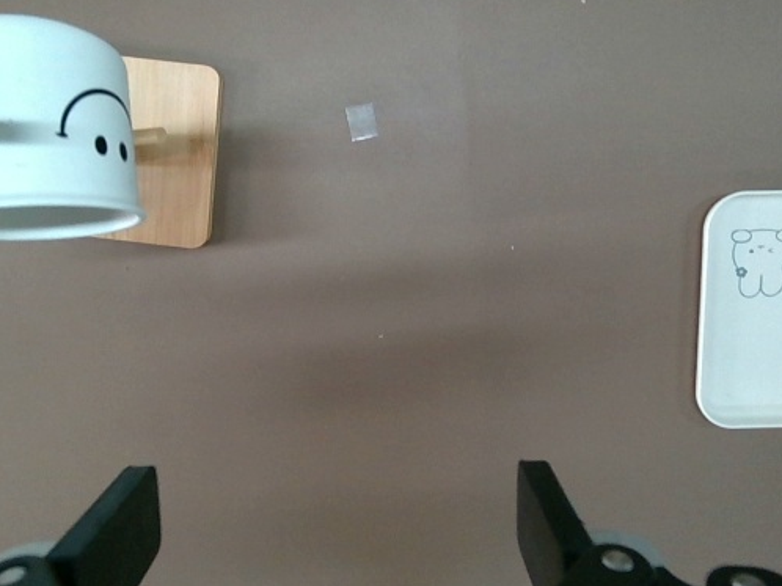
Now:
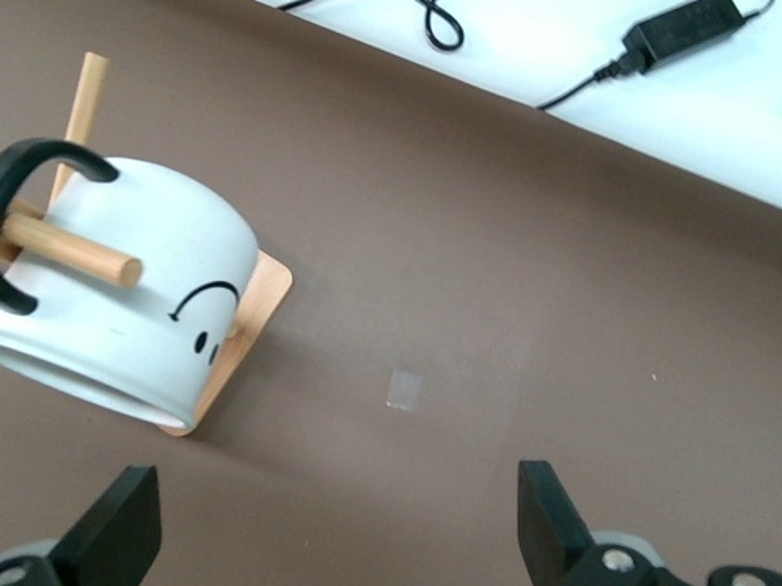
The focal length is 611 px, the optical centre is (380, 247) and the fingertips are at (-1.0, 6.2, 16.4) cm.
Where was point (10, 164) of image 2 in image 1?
out of view
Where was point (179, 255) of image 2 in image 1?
[36, 83]
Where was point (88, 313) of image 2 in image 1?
out of view
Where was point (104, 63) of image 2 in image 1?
out of view
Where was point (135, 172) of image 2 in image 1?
out of view
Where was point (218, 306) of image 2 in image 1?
[98, 111]
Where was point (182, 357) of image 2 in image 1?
[92, 162]
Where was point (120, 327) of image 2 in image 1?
[22, 160]
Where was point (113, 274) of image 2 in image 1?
out of view
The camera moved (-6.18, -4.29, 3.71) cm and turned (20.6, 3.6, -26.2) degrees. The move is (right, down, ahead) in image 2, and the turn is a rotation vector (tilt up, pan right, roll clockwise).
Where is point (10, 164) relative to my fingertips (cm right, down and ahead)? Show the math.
Same point in image 1: out of view, so can't triangulate
Depth: about 19.7 cm
Right of the camera: about -12.1 cm
Down from the camera: about -2.7 cm
Offset = (right, down, depth) - fingertips = (-12.1, -2.7, 19.7) - (-1.0, 6.2, 16.4) = (-11.1, -8.9, 3.3) cm
Would the fingertips close on that exact spot? no
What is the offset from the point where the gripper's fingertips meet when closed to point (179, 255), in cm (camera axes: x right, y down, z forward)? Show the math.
Same point in image 1: (36, 83)
Lens distortion: small
Without the rotation = (36, 83) rotated by (-20.6, -3.6, 26.2) degrees = (69, 160)
Shift in x = 69 - 179 = -110 px
Pixels from centre = 69 - 380 = -311 px
Depth = (focal length * move right - pixels from centre * move ahead) / shift = (611 * (-6.18) - (-311) * 3.71) / (-110) = (-3775.98 - (-1153.81)) / (-110) = -2622.17 / (-110) = 23.8 cm
Right of the camera = (x - centre x) * depth / focal length = (179 - 380) * 23.8 / 611 = -7.8 cm
Down from the camera = (y - centre y) * depth / focal length = (255 - 247) * 23.8 / 611 = 0.3 cm
Offset = (right, down, depth) - fingertips = (-7.8, 0.3, 23.8) - (-1.0, 6.2, 16.4) = (-6.8, -5.9, 7.4) cm
Would the fingertips close on that exact spot? no
